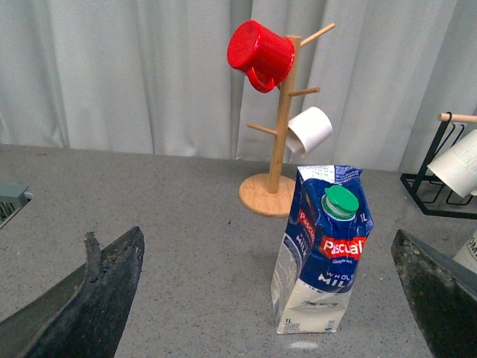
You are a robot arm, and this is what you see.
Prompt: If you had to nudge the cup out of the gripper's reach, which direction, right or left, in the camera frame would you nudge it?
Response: right

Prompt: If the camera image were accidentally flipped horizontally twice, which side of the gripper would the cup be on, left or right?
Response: right

